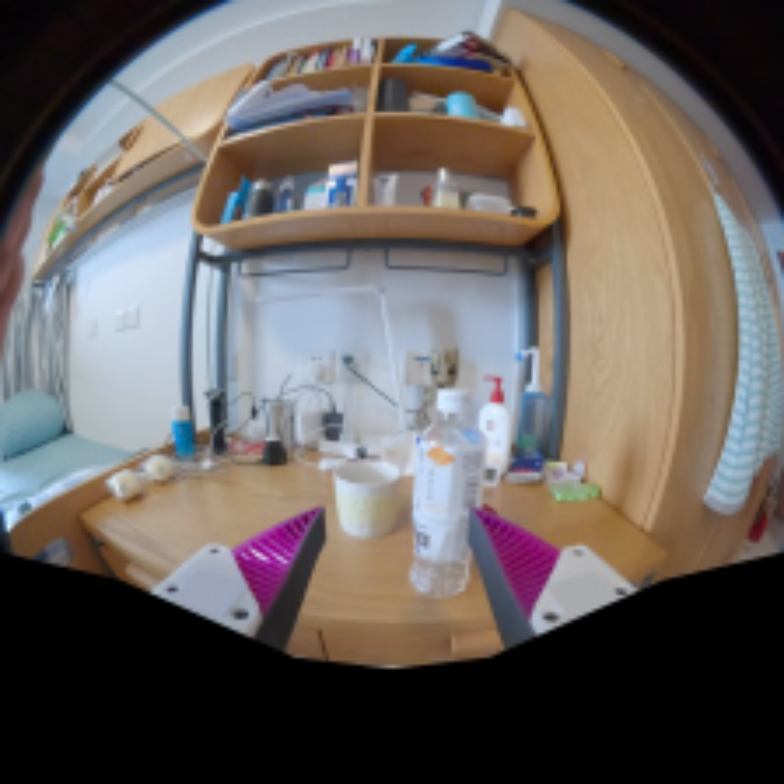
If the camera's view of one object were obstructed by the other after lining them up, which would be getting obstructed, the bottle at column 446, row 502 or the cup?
The cup
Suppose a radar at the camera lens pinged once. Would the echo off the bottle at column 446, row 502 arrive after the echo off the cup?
No
